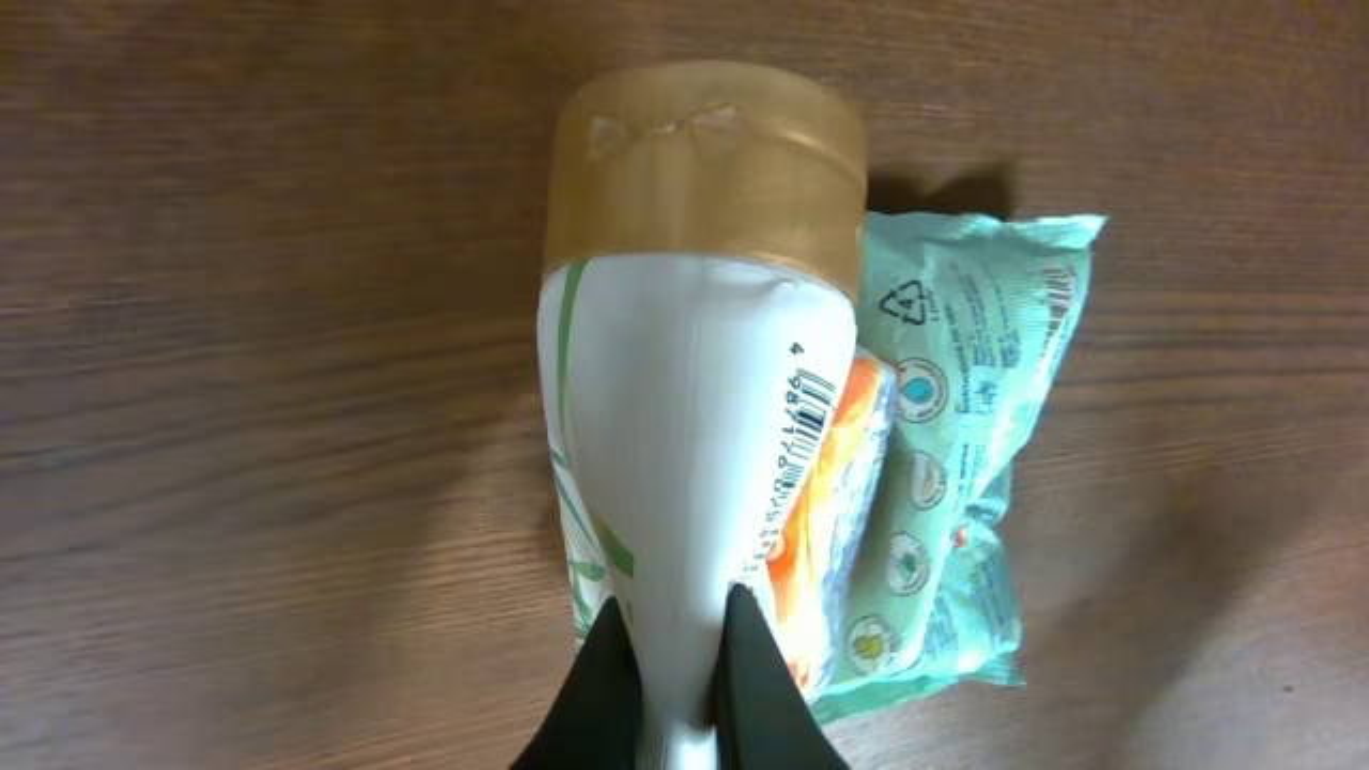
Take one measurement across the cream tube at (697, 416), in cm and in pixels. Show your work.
Real size ≈ 3.8 cm
Edge pixels: (545, 407), (827, 424)
Size in pixels = √((827 − 545)² + (424 − 407)²) = 283 px
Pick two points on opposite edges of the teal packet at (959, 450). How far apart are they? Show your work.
Real size ≈ 11.8 cm
Edge pixels: (933, 691), (985, 217)
Size in pixels = √((985 − 933)² + (691 − 217)²) = 477 px
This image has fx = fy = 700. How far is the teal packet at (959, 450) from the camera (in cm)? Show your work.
Depth = focal length × real size ÷ size in pixels = 700 × 11.8 ÷ 477 = 17.3 cm
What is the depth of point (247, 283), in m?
0.14
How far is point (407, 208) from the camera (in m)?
0.14
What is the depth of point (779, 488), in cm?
9.0
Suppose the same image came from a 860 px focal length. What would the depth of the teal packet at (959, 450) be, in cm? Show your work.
Depth = focal length × real size ÷ size in pixels = 860 × 11.8 ÷ 477 = 21.3 cm
